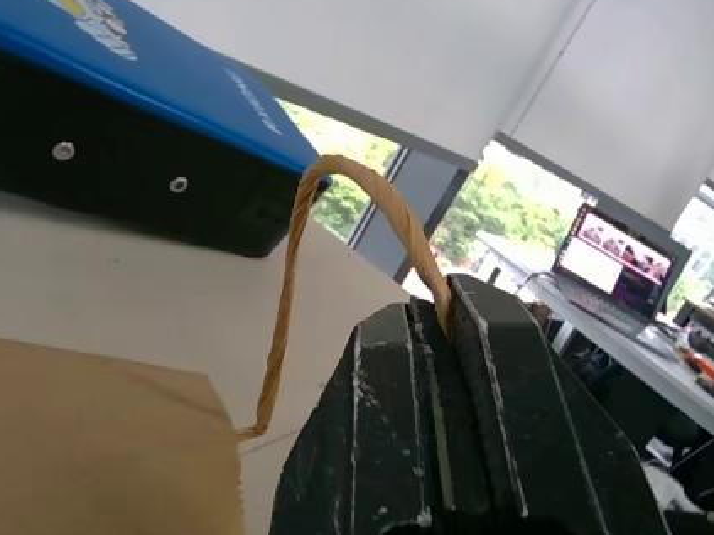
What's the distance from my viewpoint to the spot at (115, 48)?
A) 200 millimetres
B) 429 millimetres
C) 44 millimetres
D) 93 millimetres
B
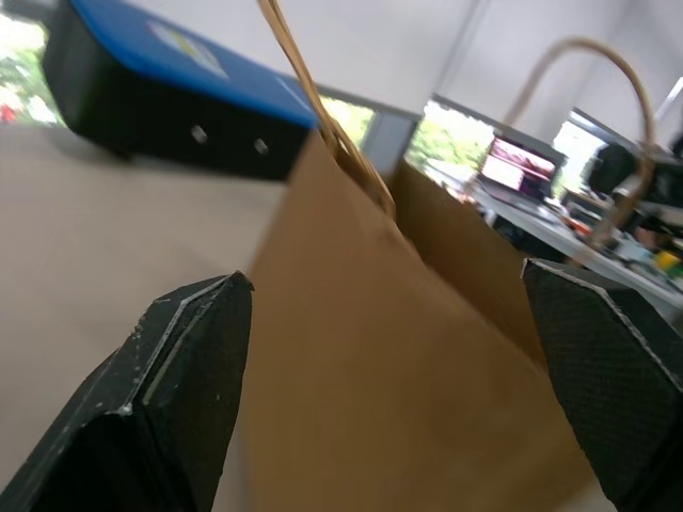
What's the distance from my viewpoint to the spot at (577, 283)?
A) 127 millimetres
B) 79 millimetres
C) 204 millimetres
B
